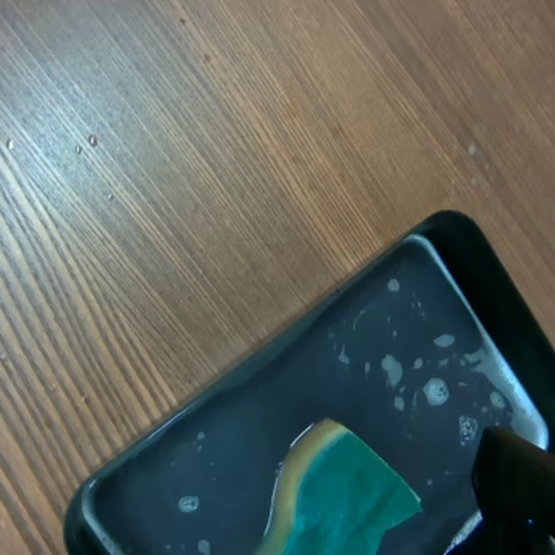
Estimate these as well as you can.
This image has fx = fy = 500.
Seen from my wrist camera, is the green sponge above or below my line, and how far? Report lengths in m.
down: 0.142 m
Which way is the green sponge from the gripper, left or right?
right
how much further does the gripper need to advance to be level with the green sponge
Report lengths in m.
approx. 0.112 m
